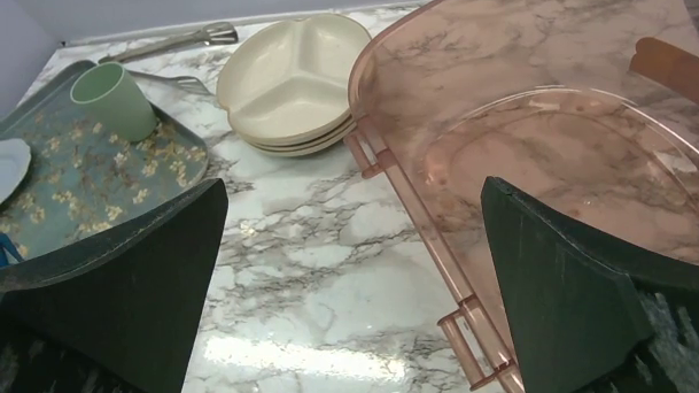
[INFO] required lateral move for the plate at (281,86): left
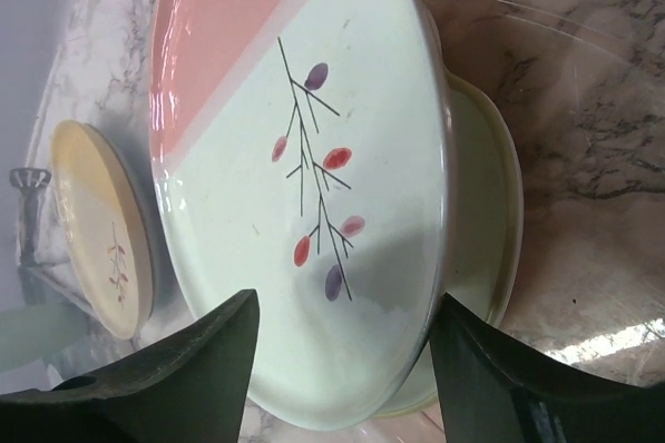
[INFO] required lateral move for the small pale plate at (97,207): left
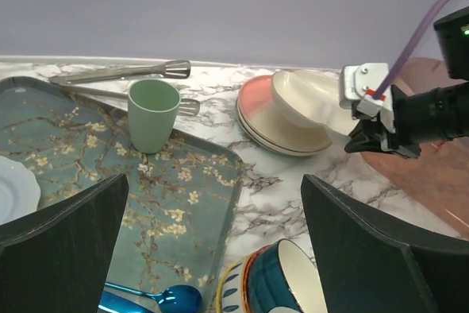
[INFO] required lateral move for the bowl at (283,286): right
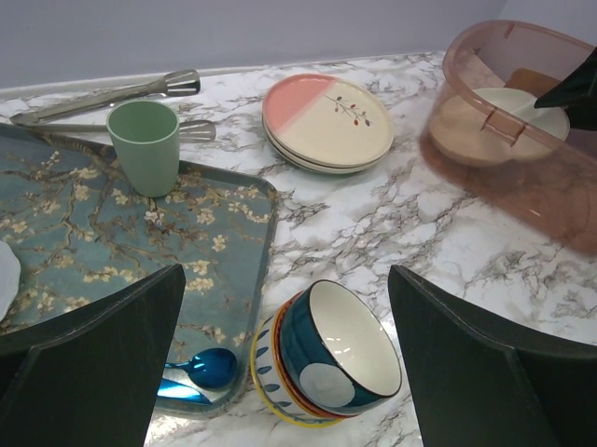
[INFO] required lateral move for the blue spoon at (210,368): left
